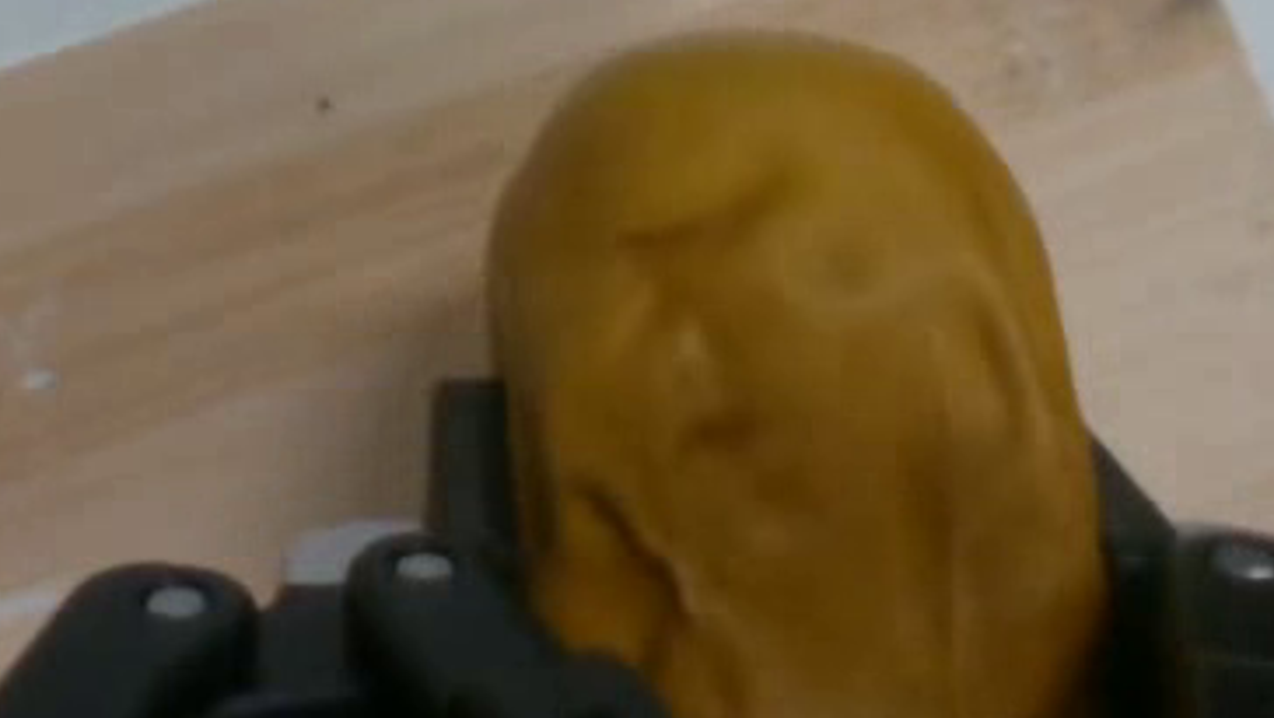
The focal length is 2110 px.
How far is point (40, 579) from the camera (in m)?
0.240
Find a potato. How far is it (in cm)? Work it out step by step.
Pixel: (796, 408)
Edge pixels: (514, 465), (1077, 402)
Apparent size = √((1077 - 514)² + (465 - 402)²) = 567 px
Physical size ≈ 4.1 cm
Distance = focal length · physical size / apparent size = 2110 · 4.1 / 567 = 15.3 cm
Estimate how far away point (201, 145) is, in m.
0.250
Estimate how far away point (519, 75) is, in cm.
25.3
